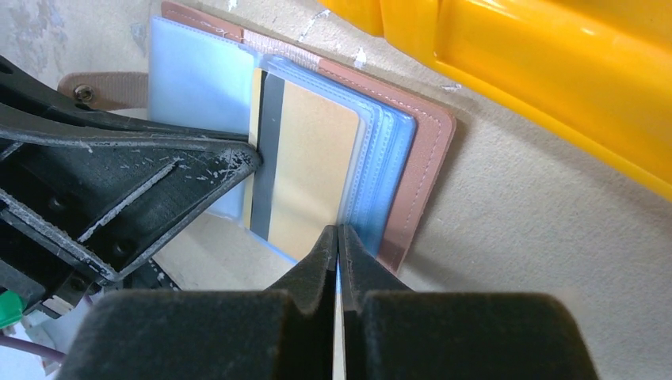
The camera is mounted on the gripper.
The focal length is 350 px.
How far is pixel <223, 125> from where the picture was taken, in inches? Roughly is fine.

7 inches.

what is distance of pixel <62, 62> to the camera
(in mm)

I'd say 266 millimeters.

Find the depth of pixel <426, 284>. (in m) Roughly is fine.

0.15 meters or so.

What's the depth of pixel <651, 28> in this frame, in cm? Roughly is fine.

The depth is 6 centimeters.

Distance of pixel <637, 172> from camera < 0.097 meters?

Yes

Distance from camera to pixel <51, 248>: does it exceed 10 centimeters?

Yes

